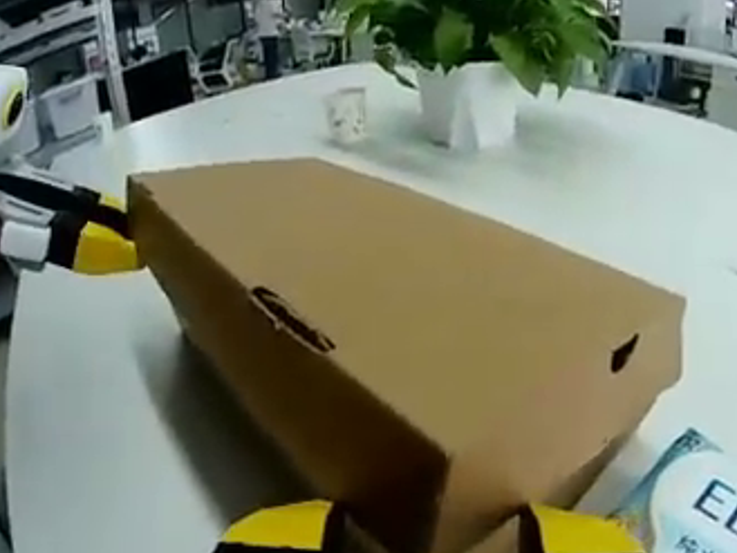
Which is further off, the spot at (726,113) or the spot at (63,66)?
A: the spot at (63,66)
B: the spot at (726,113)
A: the spot at (63,66)
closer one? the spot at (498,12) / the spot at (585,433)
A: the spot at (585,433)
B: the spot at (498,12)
A: the spot at (585,433)
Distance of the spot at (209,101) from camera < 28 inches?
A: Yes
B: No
B: No
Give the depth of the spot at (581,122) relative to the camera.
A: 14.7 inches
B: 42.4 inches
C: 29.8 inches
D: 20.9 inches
C: 29.8 inches
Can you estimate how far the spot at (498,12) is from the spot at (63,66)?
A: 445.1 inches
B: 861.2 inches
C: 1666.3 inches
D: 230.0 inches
D: 230.0 inches
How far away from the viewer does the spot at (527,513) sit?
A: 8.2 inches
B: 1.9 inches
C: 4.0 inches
C: 4.0 inches
